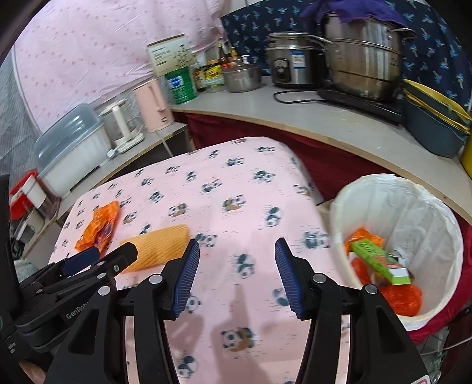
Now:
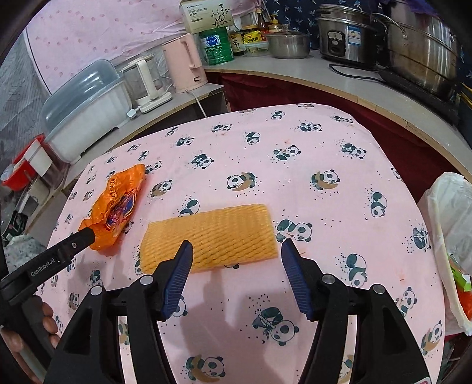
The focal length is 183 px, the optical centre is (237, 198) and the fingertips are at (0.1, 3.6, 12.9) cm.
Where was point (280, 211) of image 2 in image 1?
[197, 228]
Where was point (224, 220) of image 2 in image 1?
[160, 235]
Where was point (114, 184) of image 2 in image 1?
[98, 216]
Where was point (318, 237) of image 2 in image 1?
[219, 244]
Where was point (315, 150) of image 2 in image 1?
[232, 181]
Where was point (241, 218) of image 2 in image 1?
[169, 234]
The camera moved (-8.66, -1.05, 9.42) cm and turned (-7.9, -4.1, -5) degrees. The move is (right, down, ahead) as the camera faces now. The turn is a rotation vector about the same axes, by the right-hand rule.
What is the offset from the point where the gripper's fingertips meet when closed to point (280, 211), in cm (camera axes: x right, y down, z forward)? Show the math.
Match in image 1: (197, 228)
Lens distortion: small
Corrected for the turn = (197, 228) rotated by (7.9, 4.1, 5) degrees = (210, 199)
Parallax in x = 210 − 280 = -70 px
Pixels from centre = 210 − 237 = -27 px
Depth = (focal length × move right − pixels from centre × move ahead) ÷ parallax = (183 × (-8.66) − (-27) × 9.42) ÷ (-70) = (-1584.78 − (-254.34)) ÷ (-70) = -1330.44 ÷ (-70) = 19.0 cm
Right of the camera = (x − centre x) × depth ÷ focal length = (280 − 237) × 19.0 ÷ 183 = 4.5 cm
Down from the camera = (y − centre y) × depth ÷ focal length = (211 − 198) × 19.0 ÷ 183 = 1.3 cm
Offset = (right, down, depth) − fingertips = (4.5, 1.3, 19.0) − (0.1, 3.6, 12.9) = (4.4, -2.3, 6.1) cm
Would closing now pinch that exact spot? no
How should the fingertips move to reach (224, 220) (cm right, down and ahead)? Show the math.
Match in image 1: (160, 235)
Lens distortion: too large to triangulate
Depth ≈ 17.4 cm
Right of the camera = (x − centre x) × depth ÷ focal length = (224 − 237) × 17.4 ÷ 183 = -1.2 cm
Down from the camera = (y − centre y) × depth ÷ focal length = (220 − 198) × 17.4 ÷ 183 = 2.1 cm
Offset = (right, down, depth) − fingertips = (-1.2, 2.1, 17.4) − (0.1, 3.6, 12.9) = (-1.3, -1.5, 4.5) cm
Would closing now pinch that exact spot? no
